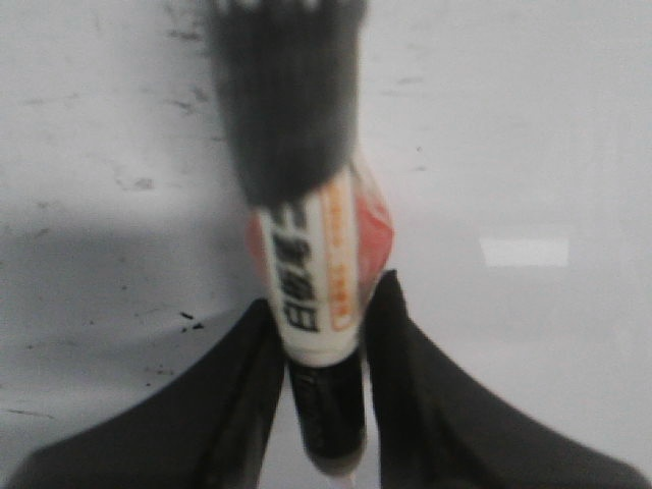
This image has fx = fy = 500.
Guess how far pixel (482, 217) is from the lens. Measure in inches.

Looks like 4.3 inches.

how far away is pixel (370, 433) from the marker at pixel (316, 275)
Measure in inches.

3.0 inches

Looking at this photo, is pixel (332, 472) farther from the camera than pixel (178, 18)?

Yes.

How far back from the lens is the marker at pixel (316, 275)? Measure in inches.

3.6 inches.

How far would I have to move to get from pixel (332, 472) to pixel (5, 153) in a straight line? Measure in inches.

Just about 3.9 inches.

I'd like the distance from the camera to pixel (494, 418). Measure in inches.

I'd estimate 2.8 inches.

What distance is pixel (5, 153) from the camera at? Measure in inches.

Somewhere near 3.9 inches.

